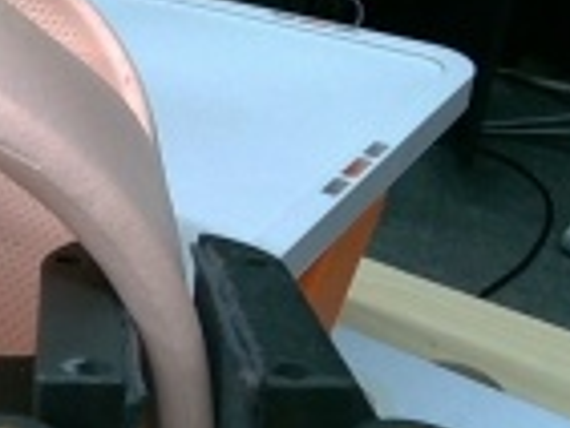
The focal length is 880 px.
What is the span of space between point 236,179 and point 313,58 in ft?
0.30

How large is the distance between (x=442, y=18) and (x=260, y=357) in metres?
1.80

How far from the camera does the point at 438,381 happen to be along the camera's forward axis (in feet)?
1.47

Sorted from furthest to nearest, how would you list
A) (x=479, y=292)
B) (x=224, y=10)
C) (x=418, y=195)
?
(x=418, y=195) > (x=479, y=292) > (x=224, y=10)

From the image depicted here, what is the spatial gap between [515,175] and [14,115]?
200.5 cm

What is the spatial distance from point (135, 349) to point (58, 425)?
0.01 meters

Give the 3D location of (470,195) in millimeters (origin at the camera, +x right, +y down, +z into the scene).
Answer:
(364, -36, 1949)

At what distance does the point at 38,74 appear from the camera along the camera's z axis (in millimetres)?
91

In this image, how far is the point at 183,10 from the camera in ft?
1.21

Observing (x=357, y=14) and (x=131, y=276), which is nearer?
(x=131, y=276)

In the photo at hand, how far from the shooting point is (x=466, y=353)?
0.50 meters

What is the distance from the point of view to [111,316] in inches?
3.40

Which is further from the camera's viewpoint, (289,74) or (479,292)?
(479,292)

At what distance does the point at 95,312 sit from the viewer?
0.09m

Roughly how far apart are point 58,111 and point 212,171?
16.7 centimetres

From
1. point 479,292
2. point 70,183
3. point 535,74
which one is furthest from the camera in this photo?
point 535,74

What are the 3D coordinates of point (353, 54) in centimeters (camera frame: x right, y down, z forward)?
(2.3, -5.8, 33.6)

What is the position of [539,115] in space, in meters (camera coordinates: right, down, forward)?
(0.562, -0.226, 2.225)

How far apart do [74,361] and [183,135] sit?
20.0cm

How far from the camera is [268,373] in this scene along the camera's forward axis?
0.256 ft

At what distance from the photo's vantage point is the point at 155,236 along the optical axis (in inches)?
3.50

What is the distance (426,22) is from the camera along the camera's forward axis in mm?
1887

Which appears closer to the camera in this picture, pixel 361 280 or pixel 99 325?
pixel 99 325
